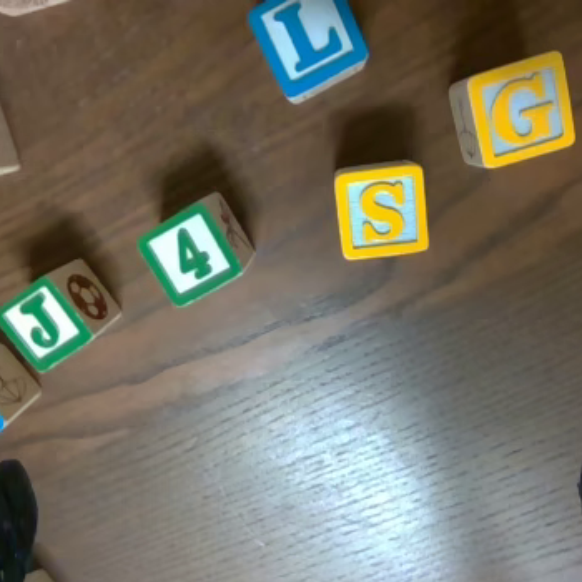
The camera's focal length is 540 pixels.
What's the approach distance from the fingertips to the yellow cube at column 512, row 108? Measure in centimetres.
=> 11.0
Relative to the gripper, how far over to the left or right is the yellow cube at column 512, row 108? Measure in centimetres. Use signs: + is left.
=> -7.1
